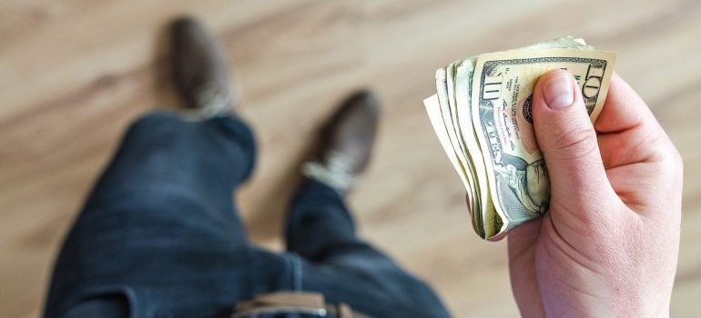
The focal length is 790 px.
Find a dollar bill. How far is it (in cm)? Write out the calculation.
Position in the image: (506, 125)
Edges: (473, 227), (546, 42)
Apparent size = sqrt((546 - 473)^2 + (227 - 42)^2) = 199 px
Physical size: about 7.5 cm
Depth = focal length * physical size / apparent size = 790 * 7.5 / 199 = 29.8 cm
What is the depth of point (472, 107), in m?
0.29
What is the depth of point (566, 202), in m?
0.29
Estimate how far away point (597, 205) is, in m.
0.29
